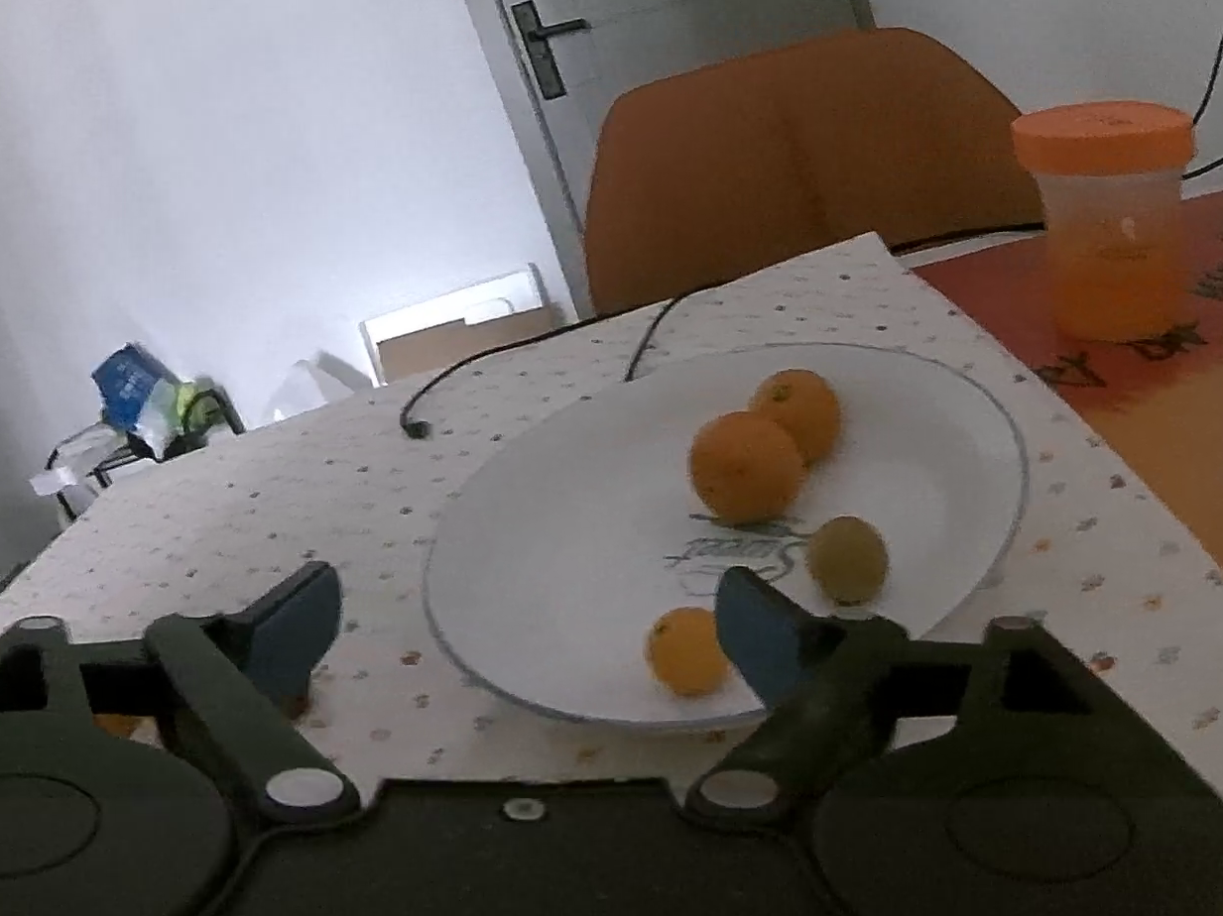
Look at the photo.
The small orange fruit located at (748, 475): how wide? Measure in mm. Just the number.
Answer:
40
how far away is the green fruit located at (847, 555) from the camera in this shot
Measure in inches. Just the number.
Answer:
7.9
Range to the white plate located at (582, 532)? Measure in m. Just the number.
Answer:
0.284
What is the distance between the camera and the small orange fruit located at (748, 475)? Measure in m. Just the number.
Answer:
0.244
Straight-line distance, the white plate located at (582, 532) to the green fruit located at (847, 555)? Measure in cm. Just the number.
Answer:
11.0
